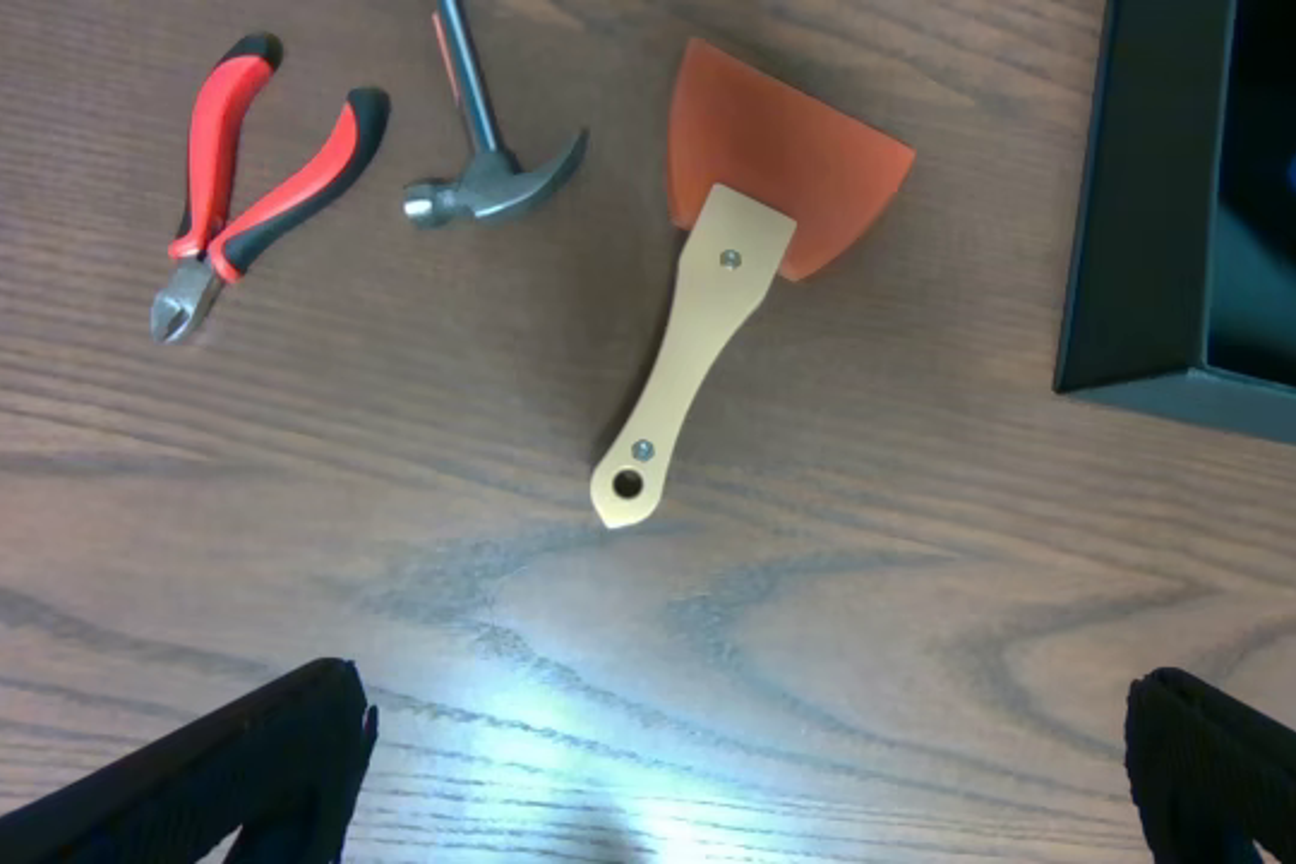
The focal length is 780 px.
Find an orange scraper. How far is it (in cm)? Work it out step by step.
Location: (788, 171)
Opposite edges: (594, 506), (805, 93)
Span in the image = √((805 - 594)² + (506 - 93)²) = 464 px
True span ≈ 17.5 cm
Depth = focal length · true span / span in the image = 780 · 17.5 / 464 = 29.4 cm
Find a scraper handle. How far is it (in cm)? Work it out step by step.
Location: (740, 236)
Opposite edges: (605, 525), (757, 201)
Span in the image = √((757 - 605)² + (525 - 201)²) = 358 px
True span ≈ 12.8 cm
Depth = focal length · true span / span in the image = 780 · 12.8 / 358 = 27.9 cm
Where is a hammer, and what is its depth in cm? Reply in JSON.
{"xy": [495, 190], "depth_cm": 27.3}
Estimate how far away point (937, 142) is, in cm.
31.2
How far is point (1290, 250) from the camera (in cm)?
32.9
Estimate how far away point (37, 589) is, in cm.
25.5
